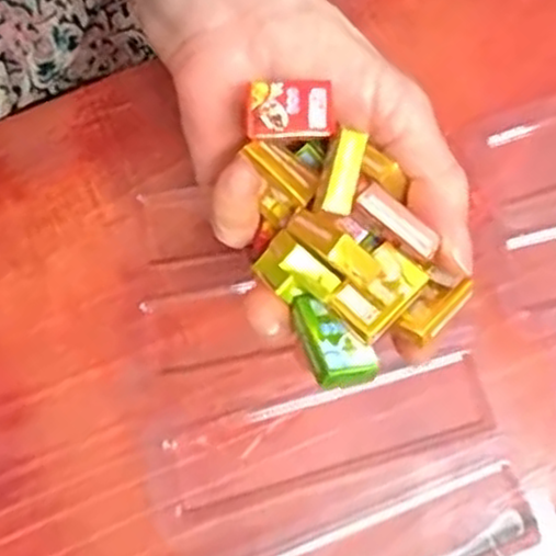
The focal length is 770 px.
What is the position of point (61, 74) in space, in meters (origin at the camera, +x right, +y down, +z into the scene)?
(-0.120, -0.113, 0.413)

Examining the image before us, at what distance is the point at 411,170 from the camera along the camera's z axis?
0.732 ft

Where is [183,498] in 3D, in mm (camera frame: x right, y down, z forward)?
(-36, 80, 312)

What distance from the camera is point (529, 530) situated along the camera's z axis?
307 mm

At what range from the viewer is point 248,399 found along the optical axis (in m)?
0.316

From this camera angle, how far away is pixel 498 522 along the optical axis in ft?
1.016

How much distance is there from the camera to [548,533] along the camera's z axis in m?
0.306

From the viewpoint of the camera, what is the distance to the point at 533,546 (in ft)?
1.006

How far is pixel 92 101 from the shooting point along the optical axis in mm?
332

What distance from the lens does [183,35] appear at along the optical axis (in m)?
0.238

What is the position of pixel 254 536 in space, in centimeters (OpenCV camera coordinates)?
(-0.9, 9.3, 31.1)

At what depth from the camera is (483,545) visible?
310 millimetres

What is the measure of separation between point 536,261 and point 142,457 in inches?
6.86
